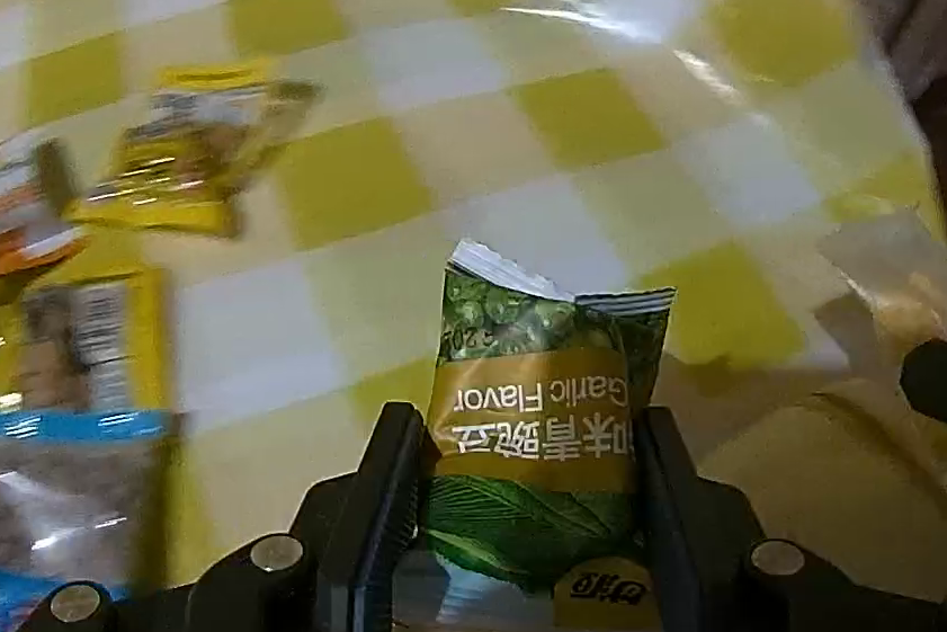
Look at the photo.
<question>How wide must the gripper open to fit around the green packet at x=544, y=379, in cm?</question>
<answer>About 3.2 centimeters</answer>
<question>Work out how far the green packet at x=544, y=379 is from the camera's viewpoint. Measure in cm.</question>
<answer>About 10.5 centimeters</answer>
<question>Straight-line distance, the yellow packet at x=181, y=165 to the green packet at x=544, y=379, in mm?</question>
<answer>About 195 millimeters</answer>
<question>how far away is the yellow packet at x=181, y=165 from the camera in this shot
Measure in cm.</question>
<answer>About 23.9 centimeters</answer>
